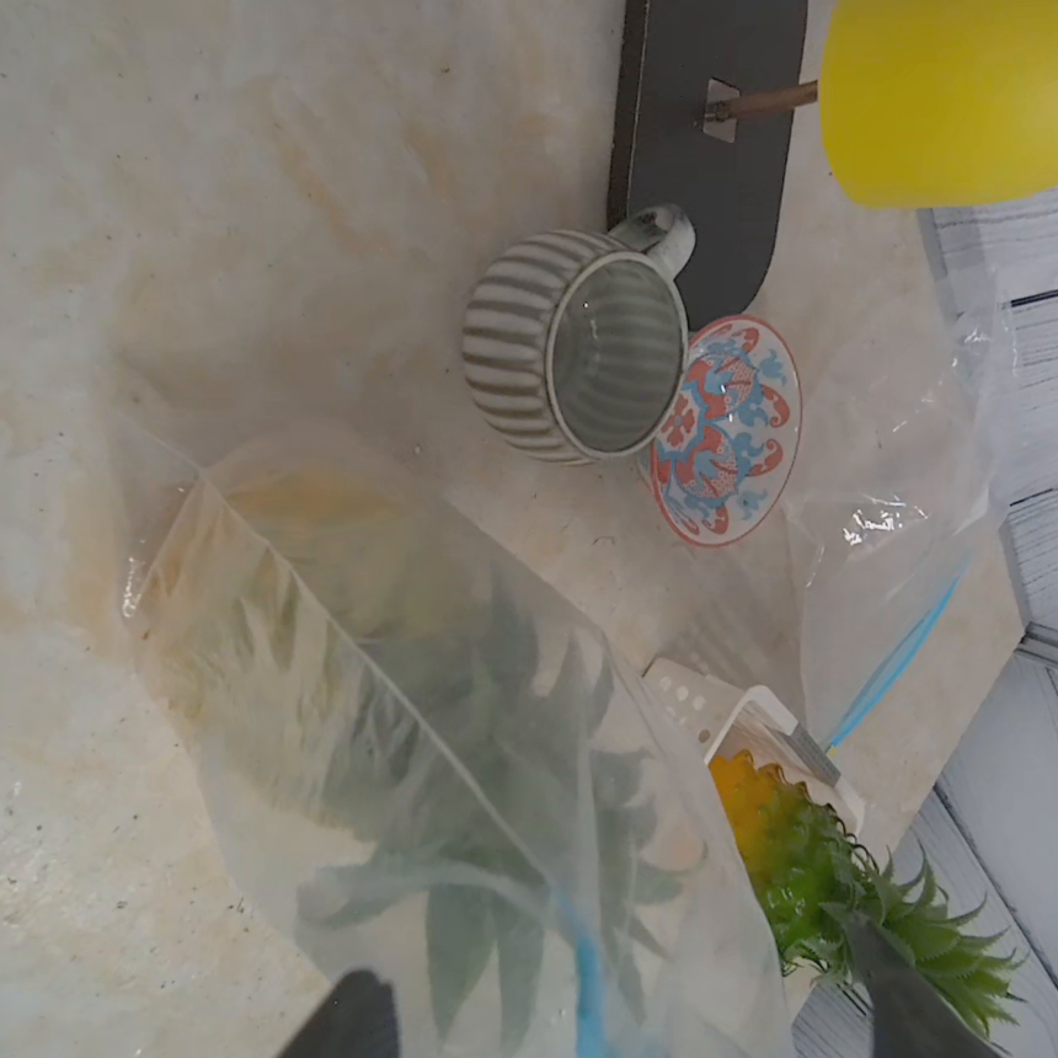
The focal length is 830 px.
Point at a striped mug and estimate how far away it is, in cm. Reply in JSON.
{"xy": [609, 289], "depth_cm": 38.0}
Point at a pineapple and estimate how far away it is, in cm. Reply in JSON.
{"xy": [815, 874], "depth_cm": 49.7}
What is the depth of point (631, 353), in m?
0.399
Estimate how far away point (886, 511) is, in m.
0.656
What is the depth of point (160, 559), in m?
0.330
